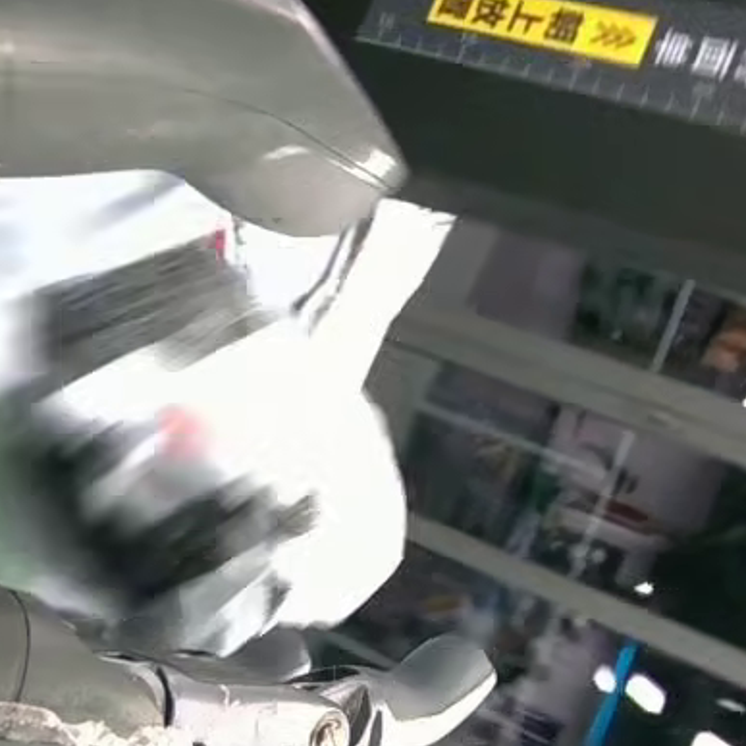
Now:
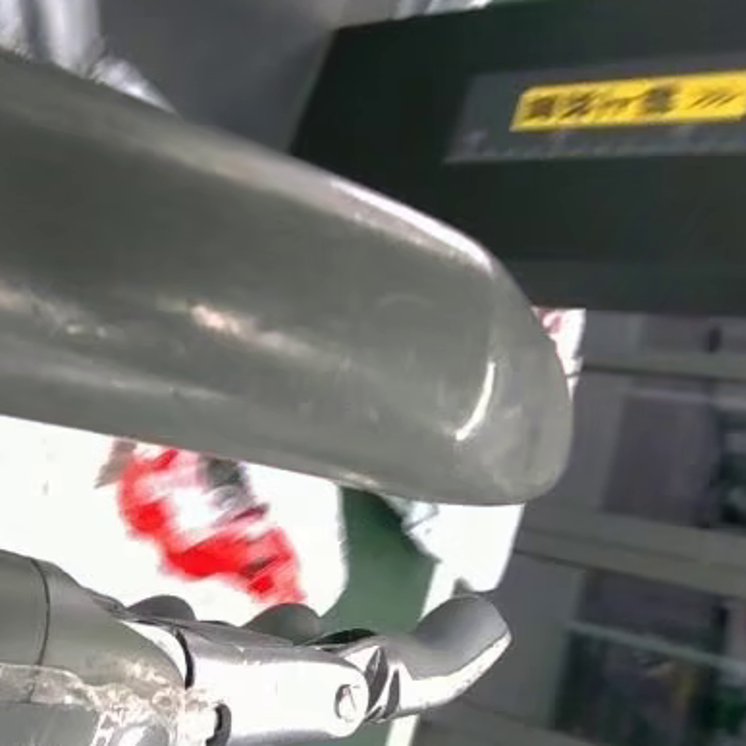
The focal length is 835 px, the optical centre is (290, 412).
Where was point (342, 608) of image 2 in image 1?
hidden
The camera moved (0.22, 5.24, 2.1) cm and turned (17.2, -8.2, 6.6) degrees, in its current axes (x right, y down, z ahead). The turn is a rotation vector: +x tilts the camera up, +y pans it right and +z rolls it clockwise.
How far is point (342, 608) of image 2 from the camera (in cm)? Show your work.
In image 1: hidden, so can't triangulate
Estimated depth ≈ 53.0 cm
